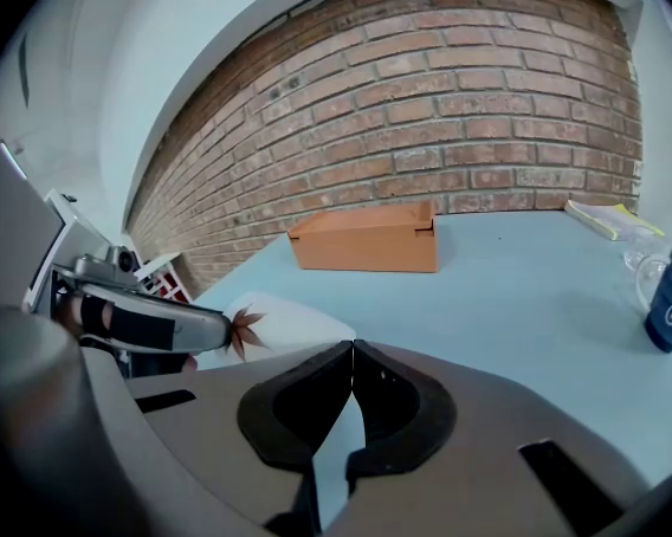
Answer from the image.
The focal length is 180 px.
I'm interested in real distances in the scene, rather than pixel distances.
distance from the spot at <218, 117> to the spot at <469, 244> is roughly 874 millimetres
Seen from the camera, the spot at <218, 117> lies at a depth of 471 millimetres.
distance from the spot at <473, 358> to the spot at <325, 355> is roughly 127 millimetres
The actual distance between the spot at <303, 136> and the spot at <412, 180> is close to 320 millimetres.
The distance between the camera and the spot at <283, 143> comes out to 451 millimetres.
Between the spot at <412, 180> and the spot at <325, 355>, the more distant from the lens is the spot at <412, 180>.
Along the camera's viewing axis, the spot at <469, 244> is 255 millimetres out.
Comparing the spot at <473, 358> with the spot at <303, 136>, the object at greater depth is the spot at <303, 136>.
